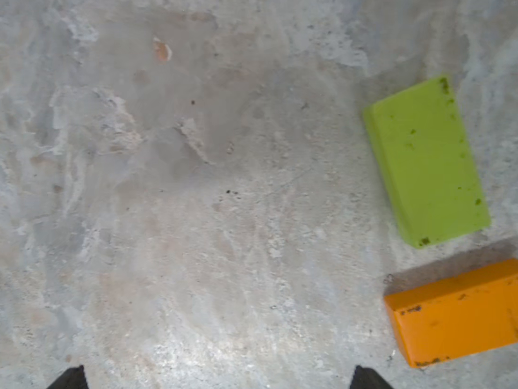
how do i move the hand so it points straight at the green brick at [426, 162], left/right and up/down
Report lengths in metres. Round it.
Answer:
0.09 right; 0.04 up
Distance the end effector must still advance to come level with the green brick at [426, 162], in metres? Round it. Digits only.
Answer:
0.06
